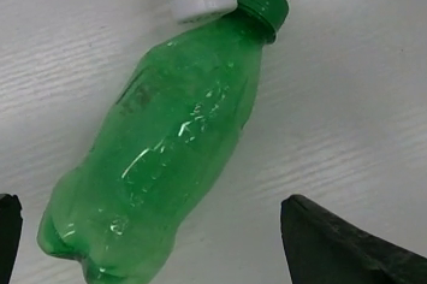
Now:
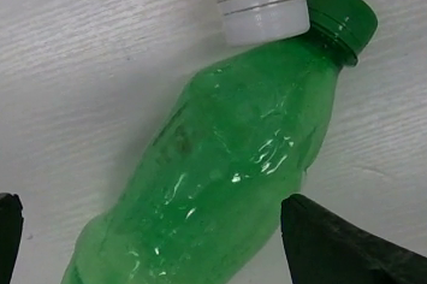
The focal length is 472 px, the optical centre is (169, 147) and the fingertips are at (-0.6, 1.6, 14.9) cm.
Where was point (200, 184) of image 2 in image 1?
[157, 131]
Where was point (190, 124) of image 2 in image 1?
[147, 83]
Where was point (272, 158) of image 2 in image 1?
[215, 103]
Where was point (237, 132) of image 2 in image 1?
[185, 87]
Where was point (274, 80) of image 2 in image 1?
[213, 46]
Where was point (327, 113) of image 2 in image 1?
[256, 73]
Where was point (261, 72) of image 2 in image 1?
[202, 42]
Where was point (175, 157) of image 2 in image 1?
[136, 108]
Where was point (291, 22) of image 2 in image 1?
out of view
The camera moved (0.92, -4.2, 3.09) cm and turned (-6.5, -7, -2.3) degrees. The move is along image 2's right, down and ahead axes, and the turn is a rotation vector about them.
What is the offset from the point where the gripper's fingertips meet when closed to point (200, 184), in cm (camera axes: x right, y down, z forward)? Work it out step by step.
Match in image 1: (157, 131)
Lens distortion: small
Corrected for the turn = (157, 131) rotated by (6.5, 7, 2.3) degrees = (217, 77)
Parallax in y = 77 - 184 = -107 px
Pixels from centre = 77 - 147 = -70 px
Depth = (focal length × move down - pixels from centre × move ahead) / parallax = (472 × (-4.2) - (-70) × 3.09) / (-107) = (-1982.4 - (-216.3)) / (-107) = -1766.1 / (-107) = 16.5 cm
Right of the camera = (x - centre x) × depth / focal length = (200 - 169) × 16.5 / 472 = 1.1 cm
Down from the camera = (y - centre y) × depth / focal length = (184 - 147) × 16.5 / 472 = 1.3 cm
Offset = (right, down, depth) - fingertips = (1.1, 1.3, 16.5) - (-0.6, 1.6, 14.9) = (1.7, -0.3, 1.6) cm
Between the fingers? maybe
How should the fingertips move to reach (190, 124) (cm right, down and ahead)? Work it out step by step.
Match in image 1: (147, 83)
Lens distortion: small
Corrected for the turn = (147, 83) rotated by (6.5, 7, 2.3) degrees = (209, 27)
Parallax in y = 27 - 124 = -97 px
Pixels from centre = 27 - 147 = -120 px
Depth = (focal length × move down - pixels from centre × move ahead) / parallax = (472 × (-4.2) - (-120) × 3.09) / (-97) = (-1982.4 - (-370.8)) / (-97) = -1611.6 / (-97) = 16.6 cm
Right of the camera = (x - centre x) × depth / focal length = (190 - 169) × 16.6 / 472 = 0.7 cm
Down from the camera = (y - centre y) × depth / focal length = (124 - 147) × 16.6 / 472 = -0.8 cm
Offset = (right, down, depth) - fingertips = (0.7, -0.8, 16.6) - (-0.6, 1.6, 14.9) = (1.3, -2.4, 1.7) cm
Between the fingers? no
